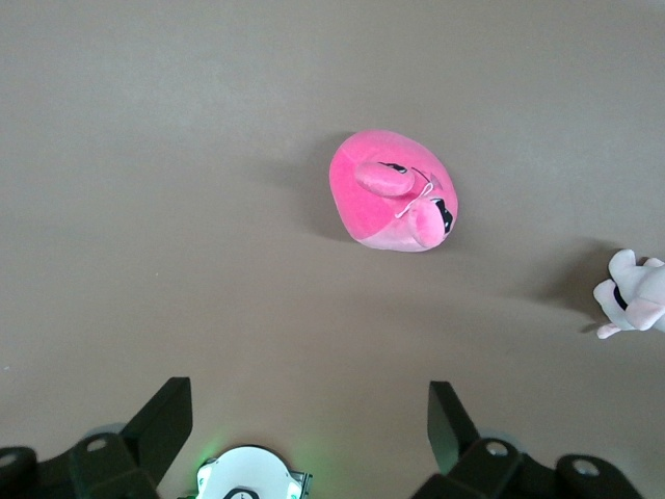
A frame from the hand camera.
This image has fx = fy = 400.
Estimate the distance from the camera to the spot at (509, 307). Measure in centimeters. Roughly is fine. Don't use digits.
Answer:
sixty-four centimetres
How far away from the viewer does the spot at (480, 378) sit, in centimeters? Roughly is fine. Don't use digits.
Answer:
sixty-six centimetres
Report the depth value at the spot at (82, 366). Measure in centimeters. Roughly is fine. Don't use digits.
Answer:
sixty-seven centimetres
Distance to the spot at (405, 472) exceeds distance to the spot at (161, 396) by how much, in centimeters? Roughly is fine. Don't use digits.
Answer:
fifty-seven centimetres
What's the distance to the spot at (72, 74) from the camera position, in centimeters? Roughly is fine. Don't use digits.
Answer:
fifty-seven centimetres
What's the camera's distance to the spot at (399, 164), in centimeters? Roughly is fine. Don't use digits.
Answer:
forty-six centimetres
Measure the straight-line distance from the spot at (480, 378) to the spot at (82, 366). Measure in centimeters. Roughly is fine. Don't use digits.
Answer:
sixty-seven centimetres
